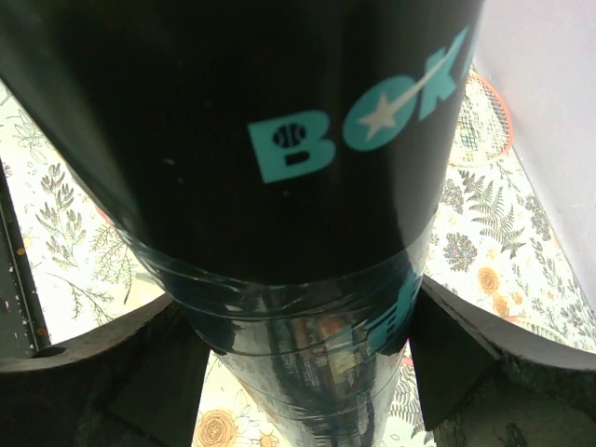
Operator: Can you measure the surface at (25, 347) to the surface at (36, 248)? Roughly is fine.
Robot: Straight line: 9 cm.
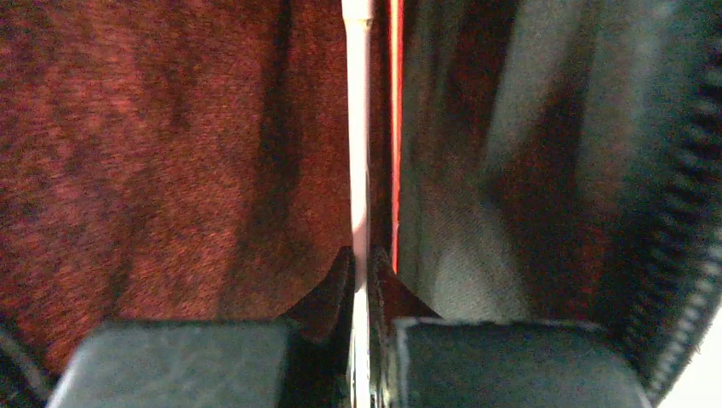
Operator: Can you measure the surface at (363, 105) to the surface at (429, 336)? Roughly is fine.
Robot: Straight line: 8 cm.
